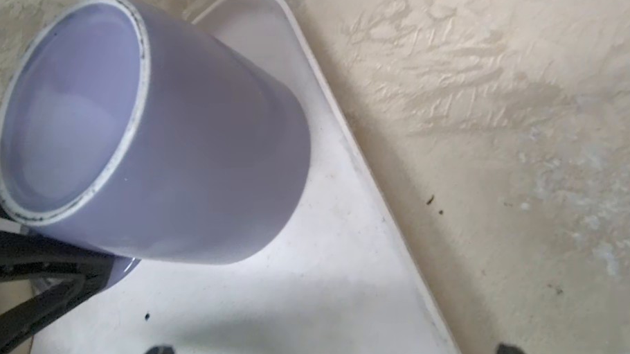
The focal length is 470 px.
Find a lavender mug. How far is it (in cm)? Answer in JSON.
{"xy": [181, 149], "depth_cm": 14.5}
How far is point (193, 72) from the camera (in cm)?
14.9
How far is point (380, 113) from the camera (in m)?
0.20
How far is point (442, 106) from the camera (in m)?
0.19
